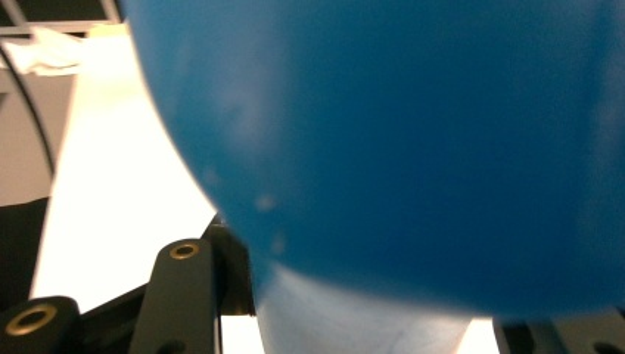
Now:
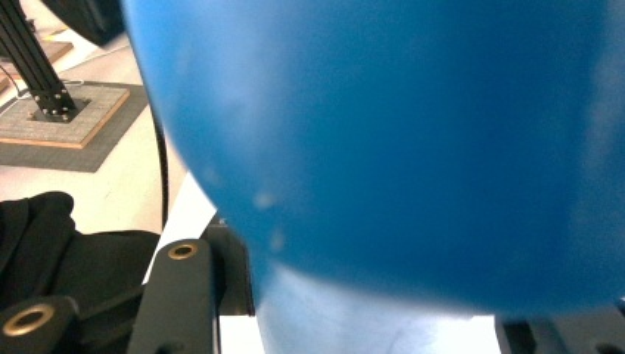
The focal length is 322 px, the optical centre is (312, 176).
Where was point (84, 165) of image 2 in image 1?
out of view
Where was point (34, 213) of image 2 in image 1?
out of view
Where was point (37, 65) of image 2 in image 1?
out of view
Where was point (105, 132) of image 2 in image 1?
out of view
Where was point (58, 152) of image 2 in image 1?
out of view
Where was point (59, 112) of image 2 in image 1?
out of view
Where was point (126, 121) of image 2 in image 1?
out of view
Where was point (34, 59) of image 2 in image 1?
out of view
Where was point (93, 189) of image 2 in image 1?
out of view
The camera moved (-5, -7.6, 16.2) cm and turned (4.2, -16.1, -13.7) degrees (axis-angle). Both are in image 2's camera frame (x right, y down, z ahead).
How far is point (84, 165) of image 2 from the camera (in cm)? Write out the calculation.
Same point in image 1: out of view, so can't triangulate
Estimated depth ≈ 128.7 cm
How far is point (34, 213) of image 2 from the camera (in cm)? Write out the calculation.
Same point in image 1: out of view, so can't triangulate
Estimated depth ≈ 33.3 cm
